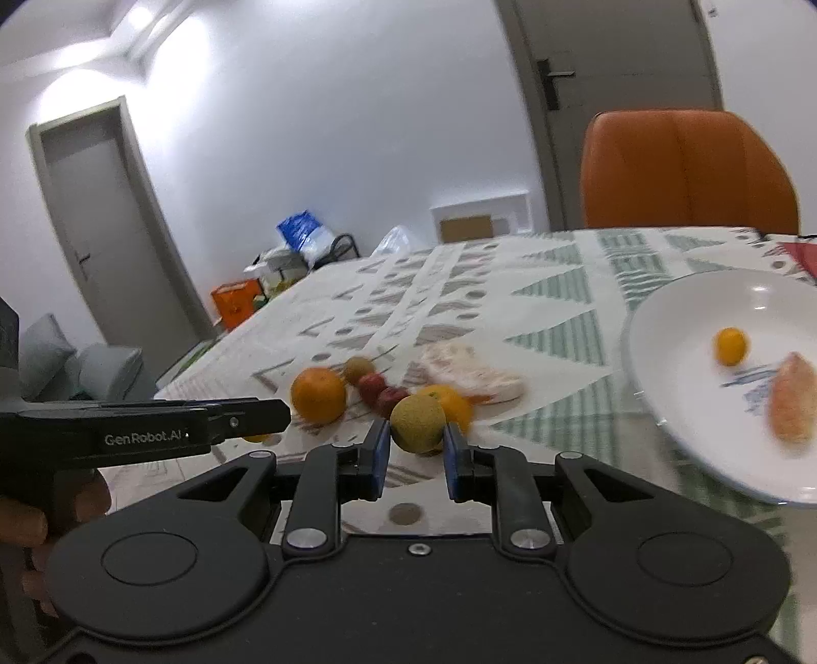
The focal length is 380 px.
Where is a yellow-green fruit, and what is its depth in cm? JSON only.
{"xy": [418, 418], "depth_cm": 13.2}
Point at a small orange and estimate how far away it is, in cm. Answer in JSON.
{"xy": [319, 390], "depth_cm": 25.1}
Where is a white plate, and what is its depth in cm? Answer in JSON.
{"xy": [719, 420], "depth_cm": 15.8}
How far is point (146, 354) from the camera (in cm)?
215.5
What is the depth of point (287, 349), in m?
0.377
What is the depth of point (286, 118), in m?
1.684
